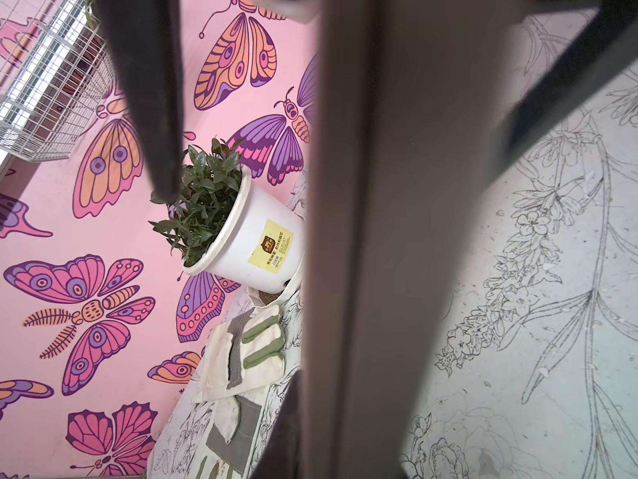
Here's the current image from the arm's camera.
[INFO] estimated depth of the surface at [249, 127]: 54 centimeters.
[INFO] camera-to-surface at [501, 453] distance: 17 centimeters.
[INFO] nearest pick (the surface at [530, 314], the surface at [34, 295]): The surface at [530, 314].
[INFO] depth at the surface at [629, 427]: 14 centimeters.
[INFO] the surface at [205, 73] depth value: 49 centimeters.
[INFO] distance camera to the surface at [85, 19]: 37 centimeters.
